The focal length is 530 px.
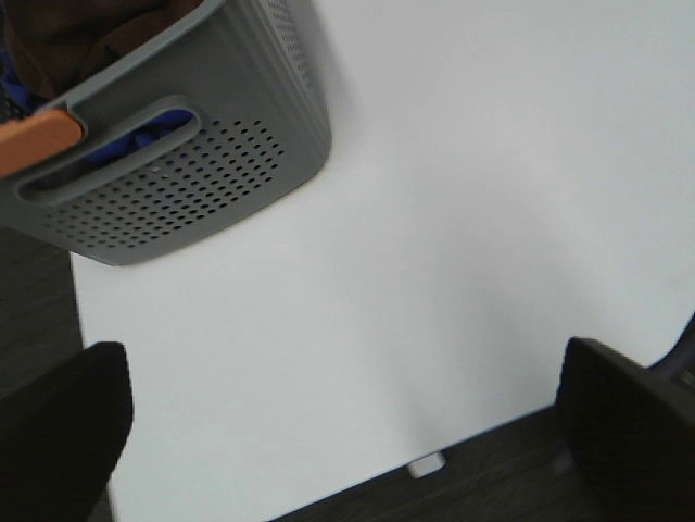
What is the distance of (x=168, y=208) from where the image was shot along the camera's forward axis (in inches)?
15.44

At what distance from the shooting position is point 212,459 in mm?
390

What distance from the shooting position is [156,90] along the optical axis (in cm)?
29.4

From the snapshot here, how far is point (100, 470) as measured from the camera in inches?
4.18

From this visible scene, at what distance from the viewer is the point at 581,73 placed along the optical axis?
0.406 metres

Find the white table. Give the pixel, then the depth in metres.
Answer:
(434, 218), 0.399 metres

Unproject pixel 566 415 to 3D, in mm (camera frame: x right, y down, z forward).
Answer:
(48, 39, 119)

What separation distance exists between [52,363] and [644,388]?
5.316 ft

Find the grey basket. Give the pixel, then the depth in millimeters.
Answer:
(197, 185), 380 millimeters

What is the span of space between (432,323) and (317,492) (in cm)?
13.6

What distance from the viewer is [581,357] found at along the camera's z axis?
112mm

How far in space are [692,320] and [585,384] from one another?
10.44 inches

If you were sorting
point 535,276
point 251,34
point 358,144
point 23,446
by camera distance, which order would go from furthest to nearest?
point 358,144, point 535,276, point 251,34, point 23,446

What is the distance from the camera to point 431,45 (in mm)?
457

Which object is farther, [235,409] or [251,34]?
[235,409]

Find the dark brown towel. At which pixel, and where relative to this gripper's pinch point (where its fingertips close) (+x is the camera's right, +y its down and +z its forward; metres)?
(65, 37), offset (-0.214, -0.185, 0.294)

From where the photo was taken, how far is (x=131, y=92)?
0.287 metres

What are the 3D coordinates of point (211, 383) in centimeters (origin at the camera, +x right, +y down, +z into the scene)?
(-10.2, 11.1, 41.0)

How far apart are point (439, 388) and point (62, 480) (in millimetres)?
292

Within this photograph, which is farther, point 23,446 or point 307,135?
point 307,135
